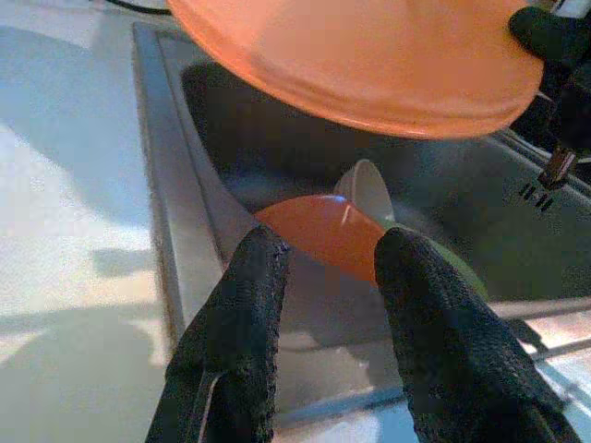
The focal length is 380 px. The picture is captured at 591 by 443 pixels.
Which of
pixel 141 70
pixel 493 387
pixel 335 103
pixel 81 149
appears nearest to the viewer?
pixel 493 387

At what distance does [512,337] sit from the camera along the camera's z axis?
6.4 centimetres

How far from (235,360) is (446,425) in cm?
3.7

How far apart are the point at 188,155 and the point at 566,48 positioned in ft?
0.731

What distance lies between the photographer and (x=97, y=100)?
9.58 inches

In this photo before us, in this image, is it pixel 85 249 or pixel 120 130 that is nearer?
pixel 85 249

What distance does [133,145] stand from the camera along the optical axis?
21.4 cm

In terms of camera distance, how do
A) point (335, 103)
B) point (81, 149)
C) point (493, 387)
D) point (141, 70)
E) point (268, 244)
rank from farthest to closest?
point (141, 70), point (81, 149), point (335, 103), point (268, 244), point (493, 387)

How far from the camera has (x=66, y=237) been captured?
0.479 ft

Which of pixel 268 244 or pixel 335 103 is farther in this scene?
pixel 335 103

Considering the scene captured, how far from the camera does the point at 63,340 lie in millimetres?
116

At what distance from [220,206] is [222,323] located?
125 millimetres

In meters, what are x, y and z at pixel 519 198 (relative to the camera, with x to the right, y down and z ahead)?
(0.310, -0.041, 0.515)

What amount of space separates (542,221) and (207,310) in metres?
0.545

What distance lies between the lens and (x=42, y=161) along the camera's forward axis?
178mm

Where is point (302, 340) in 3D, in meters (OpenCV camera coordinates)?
(0.002, 0.041, 0.137)

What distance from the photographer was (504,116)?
0.178 m

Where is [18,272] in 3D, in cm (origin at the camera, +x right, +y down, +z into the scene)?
(-9.6, 1.5, 12.8)

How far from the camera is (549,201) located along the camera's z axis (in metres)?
0.484

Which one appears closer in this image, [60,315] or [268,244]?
[268,244]

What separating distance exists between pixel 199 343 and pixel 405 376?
0.043 m

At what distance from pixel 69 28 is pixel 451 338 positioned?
0.404 m

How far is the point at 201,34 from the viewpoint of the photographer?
6.19 inches
